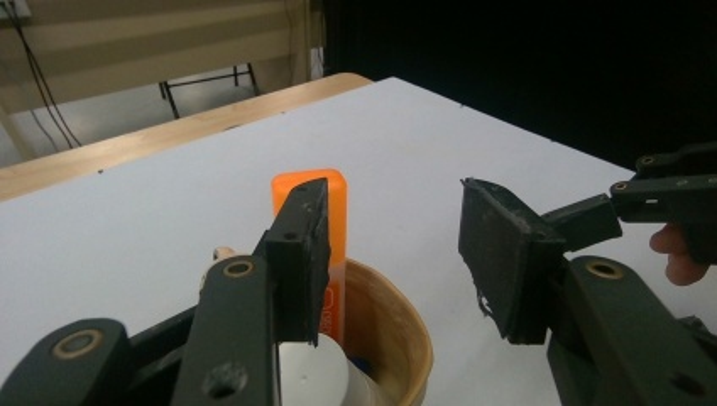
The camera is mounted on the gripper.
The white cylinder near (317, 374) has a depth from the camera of 10.3cm.
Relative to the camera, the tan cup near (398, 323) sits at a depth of 15.2cm.
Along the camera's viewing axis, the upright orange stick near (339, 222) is 12.1cm out.
